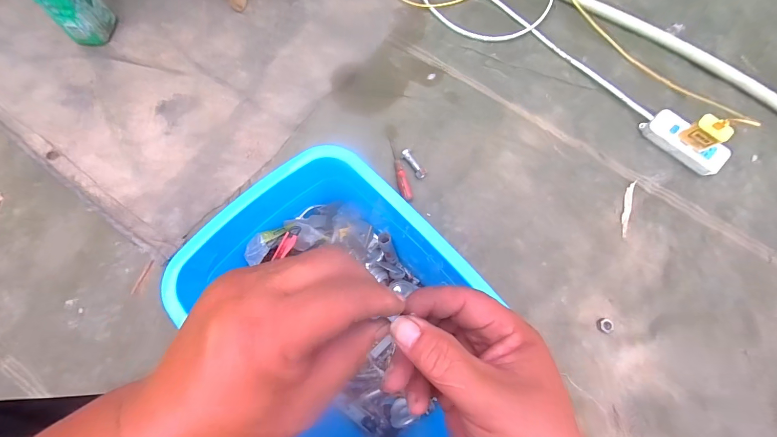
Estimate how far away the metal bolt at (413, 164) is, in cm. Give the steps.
Edge pixels: (402, 150), (423, 178)
Physical span ≈ 6.5 cm
Span in pixels = √((423 − 402)² + (178 − 150)²) = 35 px
Focal length ≈ 340 px
Depth = focal length × physical span / span in pixels = 340 × 6.5 / 35 = 63.1 cm
